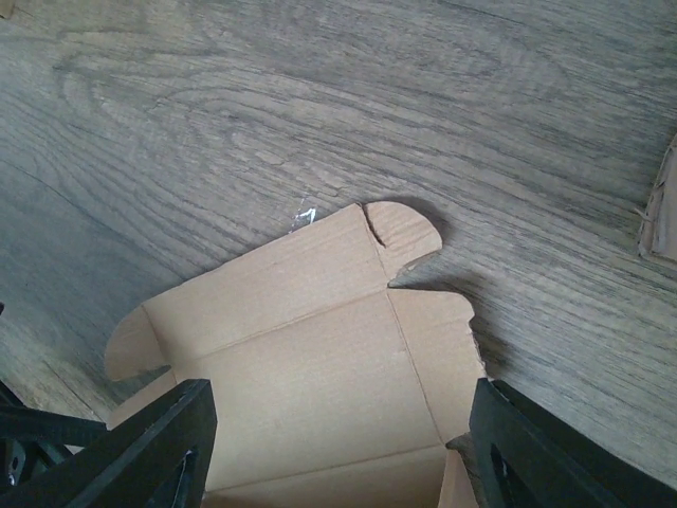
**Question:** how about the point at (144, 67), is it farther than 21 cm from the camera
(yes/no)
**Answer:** Yes

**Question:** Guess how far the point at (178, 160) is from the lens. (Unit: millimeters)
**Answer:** 302 mm or so.

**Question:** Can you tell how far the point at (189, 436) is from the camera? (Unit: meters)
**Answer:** Its depth is about 0.085 m.

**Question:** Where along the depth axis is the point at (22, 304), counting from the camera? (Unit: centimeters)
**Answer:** Roughly 37.1 cm from the viewpoint.

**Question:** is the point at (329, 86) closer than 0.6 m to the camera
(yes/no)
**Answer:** Yes

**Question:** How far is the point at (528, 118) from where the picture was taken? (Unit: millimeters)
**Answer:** Depth: 209 mm.

